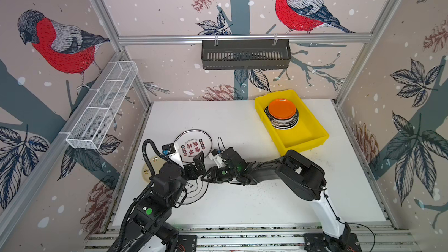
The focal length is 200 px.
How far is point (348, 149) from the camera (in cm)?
102.6
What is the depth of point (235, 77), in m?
1.178
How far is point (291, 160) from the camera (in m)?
0.623
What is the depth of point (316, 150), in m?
1.031
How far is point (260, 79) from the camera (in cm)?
119.2
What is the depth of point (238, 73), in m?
1.153
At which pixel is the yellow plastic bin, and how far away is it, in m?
(308, 133), 1.103 m
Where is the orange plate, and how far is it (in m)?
(280, 109), 1.128 m
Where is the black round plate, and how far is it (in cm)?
(291, 122), 108.5 cm
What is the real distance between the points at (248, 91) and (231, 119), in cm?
21.8
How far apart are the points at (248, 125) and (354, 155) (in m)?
0.555
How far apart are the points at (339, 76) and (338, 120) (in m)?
0.251
